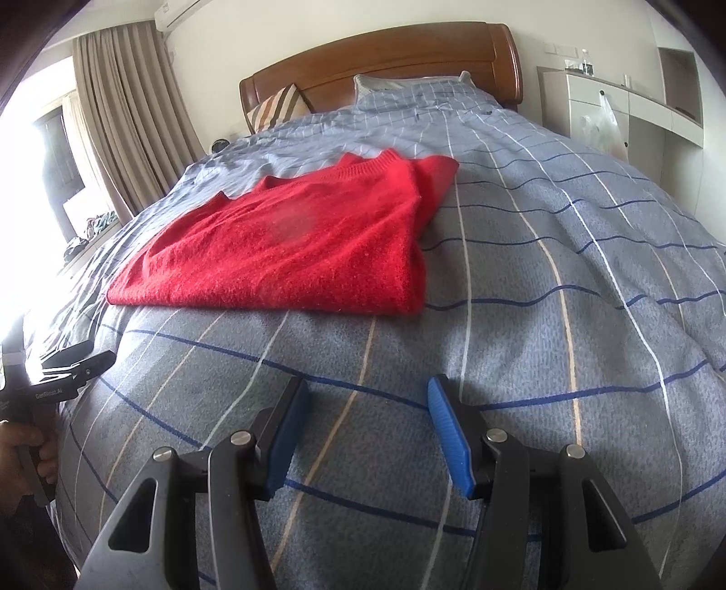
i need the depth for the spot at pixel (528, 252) 5.5 in
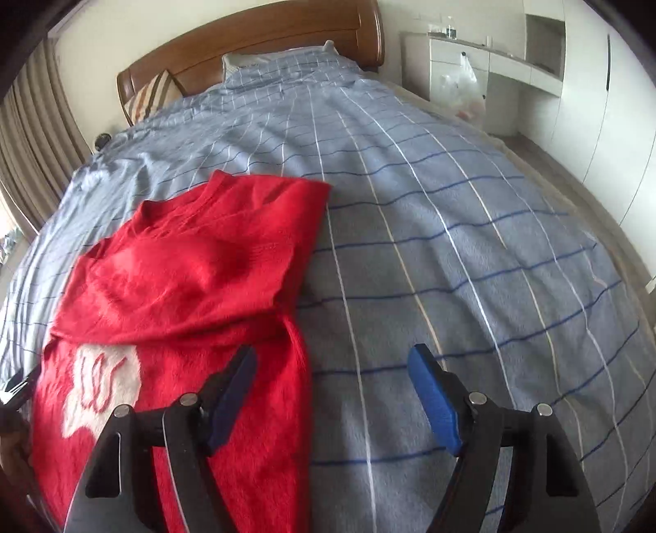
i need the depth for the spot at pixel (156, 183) 13.6 in
